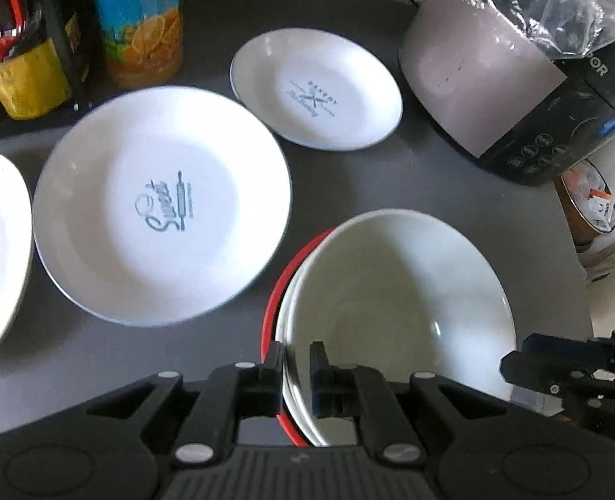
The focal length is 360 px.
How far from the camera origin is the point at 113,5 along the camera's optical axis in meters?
0.203

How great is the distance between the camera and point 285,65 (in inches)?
13.97

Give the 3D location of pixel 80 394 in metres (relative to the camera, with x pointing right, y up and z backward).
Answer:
(-0.175, -0.110, -0.214)

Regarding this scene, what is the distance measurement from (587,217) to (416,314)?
2.446 ft

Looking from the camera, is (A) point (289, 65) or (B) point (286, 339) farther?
(A) point (289, 65)

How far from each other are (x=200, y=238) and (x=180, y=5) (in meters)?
0.222

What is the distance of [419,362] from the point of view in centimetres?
20.7

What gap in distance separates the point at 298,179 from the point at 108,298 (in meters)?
0.193

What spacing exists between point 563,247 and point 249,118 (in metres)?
0.434

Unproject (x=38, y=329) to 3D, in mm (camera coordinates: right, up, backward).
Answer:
(-218, -62, -219)

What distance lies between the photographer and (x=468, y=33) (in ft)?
0.860

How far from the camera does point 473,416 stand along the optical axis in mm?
77

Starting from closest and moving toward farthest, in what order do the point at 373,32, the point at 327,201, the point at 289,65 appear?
the point at 327,201 < the point at 289,65 < the point at 373,32

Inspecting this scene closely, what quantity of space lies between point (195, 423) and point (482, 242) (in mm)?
363

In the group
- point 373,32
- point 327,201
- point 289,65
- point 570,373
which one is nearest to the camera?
point 570,373

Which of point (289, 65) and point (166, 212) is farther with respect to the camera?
point (289, 65)

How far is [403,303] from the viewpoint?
209 mm

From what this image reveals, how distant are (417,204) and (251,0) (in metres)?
0.342

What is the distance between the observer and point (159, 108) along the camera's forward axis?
0.278 meters

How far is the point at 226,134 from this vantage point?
29.1 cm

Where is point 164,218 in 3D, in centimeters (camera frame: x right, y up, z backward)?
(-11.7, 2.6, -27.2)

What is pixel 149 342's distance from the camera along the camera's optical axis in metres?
0.243

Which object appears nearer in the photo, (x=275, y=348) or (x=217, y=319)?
(x=275, y=348)
